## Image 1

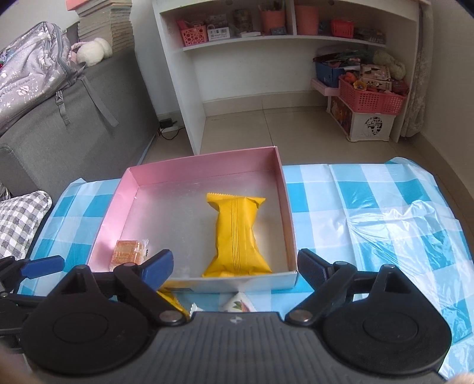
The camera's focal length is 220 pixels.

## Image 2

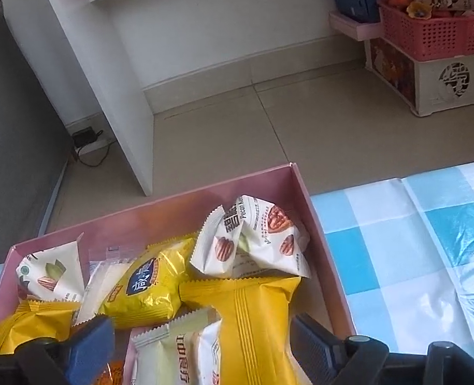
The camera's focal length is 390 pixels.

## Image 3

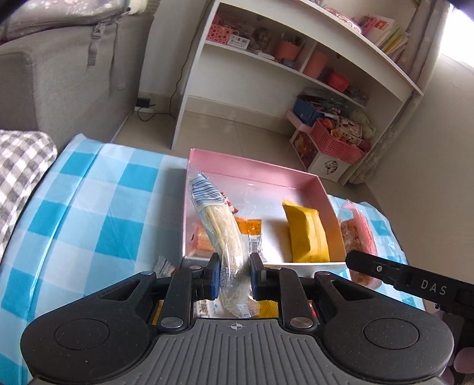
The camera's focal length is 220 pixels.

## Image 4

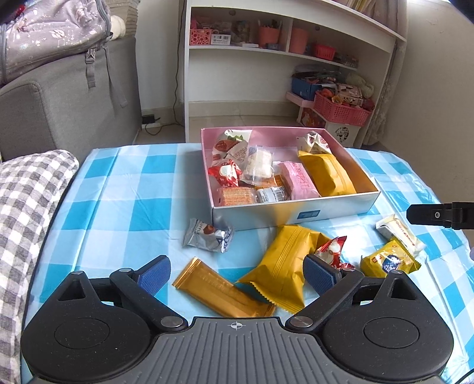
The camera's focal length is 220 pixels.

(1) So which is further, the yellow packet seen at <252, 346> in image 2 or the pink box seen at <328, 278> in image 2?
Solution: The pink box
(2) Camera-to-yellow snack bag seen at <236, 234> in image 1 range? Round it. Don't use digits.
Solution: Twenty-three centimetres
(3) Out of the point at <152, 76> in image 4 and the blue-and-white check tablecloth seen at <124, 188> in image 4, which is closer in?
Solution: The blue-and-white check tablecloth seen at <124, 188> in image 4
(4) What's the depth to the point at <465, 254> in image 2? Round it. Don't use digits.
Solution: Twenty-four centimetres
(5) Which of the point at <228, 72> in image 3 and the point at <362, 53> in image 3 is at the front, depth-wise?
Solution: The point at <362, 53> in image 3
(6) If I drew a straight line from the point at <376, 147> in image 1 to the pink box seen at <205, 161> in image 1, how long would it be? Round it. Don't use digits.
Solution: Eighty-eight centimetres
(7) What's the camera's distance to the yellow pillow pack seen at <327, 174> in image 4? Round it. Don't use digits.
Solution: Thirty-one centimetres
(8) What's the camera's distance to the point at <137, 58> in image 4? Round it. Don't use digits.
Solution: Eighty-four centimetres
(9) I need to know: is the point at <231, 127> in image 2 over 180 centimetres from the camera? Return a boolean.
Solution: False
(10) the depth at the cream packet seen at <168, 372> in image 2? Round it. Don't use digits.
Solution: Seventeen centimetres
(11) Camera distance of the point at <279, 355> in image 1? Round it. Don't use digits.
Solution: Four centimetres
